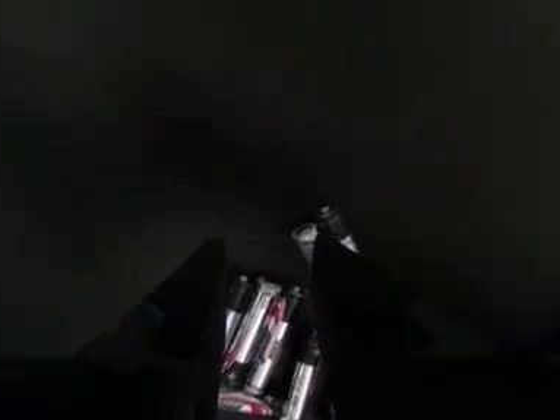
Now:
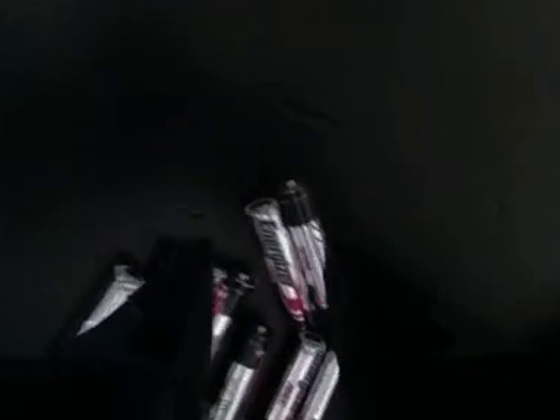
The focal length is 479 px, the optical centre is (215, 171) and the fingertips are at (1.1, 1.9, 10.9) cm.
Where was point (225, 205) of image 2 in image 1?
[273, 231]
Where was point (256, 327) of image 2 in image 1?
[312, 330]
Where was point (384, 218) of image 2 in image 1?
[406, 230]
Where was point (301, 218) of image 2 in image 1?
[337, 235]
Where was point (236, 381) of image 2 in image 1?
[301, 378]
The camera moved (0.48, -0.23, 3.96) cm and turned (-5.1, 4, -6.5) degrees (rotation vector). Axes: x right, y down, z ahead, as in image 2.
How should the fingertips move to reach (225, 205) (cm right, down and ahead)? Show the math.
In image 1: (273, 231)
Lens distortion: small
Without the rotation = (273, 231) rotated by (5.1, -4, 6.5) degrees = (234, 192)
Shift in y = 192 - 205 = -13 px
Pixels from centre = 192 - 171 = 21 px
Depth = (focal length · move down - pixels from centre · move ahead) / shift = (479 · (-0.23) - 21 · 3.96) / (-13) = (-110.17 - 83.16) / (-13) = -193.33 / (-13) = 14.9 cm
Right of the camera = (x - centre x) · depth / focal length = (225 - 215) · 14.9 / 479 = 0.3 cm
Down from the camera = (y - centre y) · depth / focal length = (205 - 171) · 14.9 / 479 = 1.1 cm
Offset = (right, down, depth) - fingertips = (0.3, 1.1, 14.9) - (1.1, 1.9, 10.9) = (-0.8, -0.8, 4.0) cm
Is that point where the fingertips would close? no
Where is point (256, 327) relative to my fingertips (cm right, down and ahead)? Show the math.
In image 1: (312, 330)
Lens distortion: small
Without the rotation = (312, 330) rotated by (5.1, -4, 6.5) degrees = (260, 290)
Shift in y = 290 - 327 = -37 px
Pixels from centre = 290 - 171 = 119 px
Depth = (focal length · move down - pixels from centre · move ahead) / shift = (479 · (-0.23) - 119 · 3.96) / (-37) = (-110.17 - 471.24) / (-37) = -581.41 / (-37) = 15.7 cm
Right of the camera = (x - centre x) · depth / focal length = (256 - 215) · 15.7 / 479 = 1.3 cm
Down from the camera = (y - centre y) · depth / focal length = (327 - 171) · 15.7 / 479 = 5.1 cm
Offset = (right, down, depth) - fingertips = (1.3, 5.1, 15.7) - (1.1, 1.9, 10.9) = (0.2, 3.2, 4.8) cm
Is that point where the fingertips would close? no
